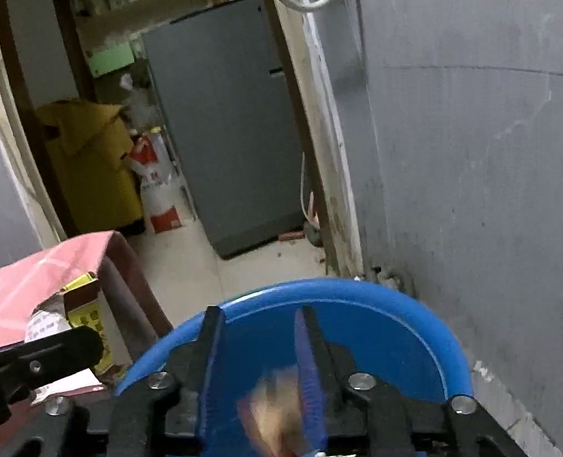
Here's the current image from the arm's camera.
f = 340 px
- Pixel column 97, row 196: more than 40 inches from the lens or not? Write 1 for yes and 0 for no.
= 1
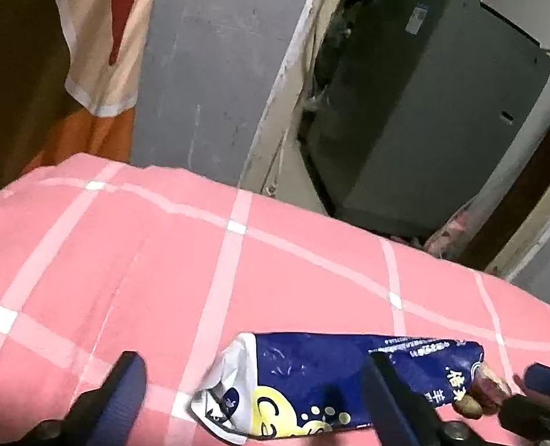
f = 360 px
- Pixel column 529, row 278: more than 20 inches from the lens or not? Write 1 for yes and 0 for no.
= 1
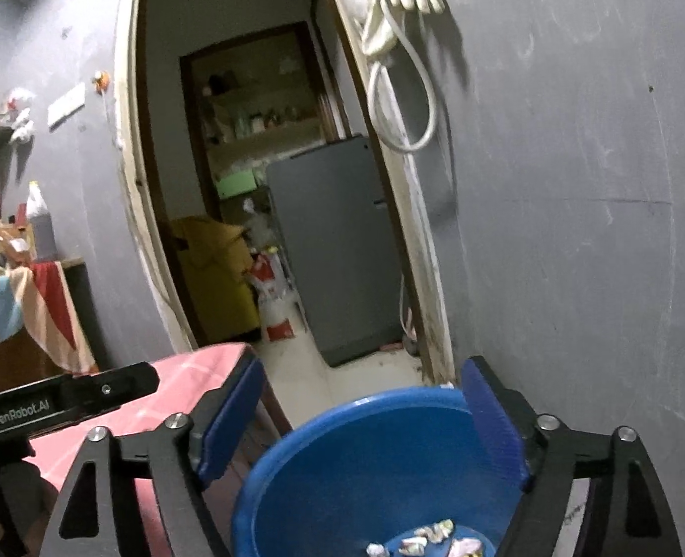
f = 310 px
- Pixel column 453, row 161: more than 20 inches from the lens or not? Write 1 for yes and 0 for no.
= 1
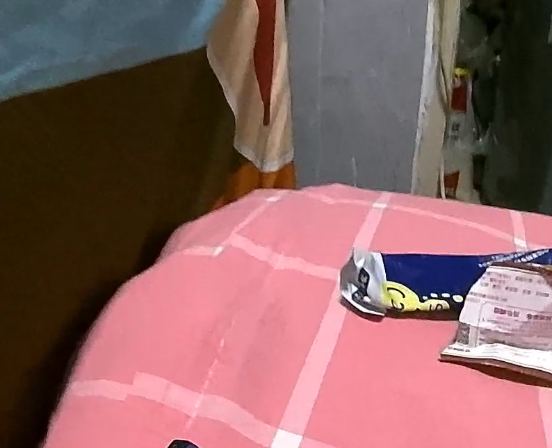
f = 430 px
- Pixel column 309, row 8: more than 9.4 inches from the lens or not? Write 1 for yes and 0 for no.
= 1
